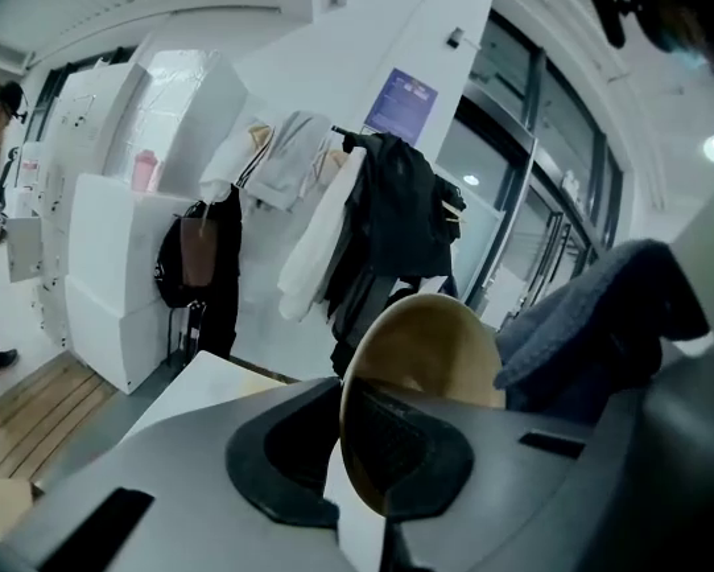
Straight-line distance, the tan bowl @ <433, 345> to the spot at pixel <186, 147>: 1074 mm.
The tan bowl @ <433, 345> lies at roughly 137 mm from the camera.
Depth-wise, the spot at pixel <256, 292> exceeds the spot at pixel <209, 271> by 351 mm.
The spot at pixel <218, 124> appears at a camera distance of 659 mm.
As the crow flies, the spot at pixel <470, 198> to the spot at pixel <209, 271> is 1787 mm.
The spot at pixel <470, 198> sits 1411 mm from the camera.
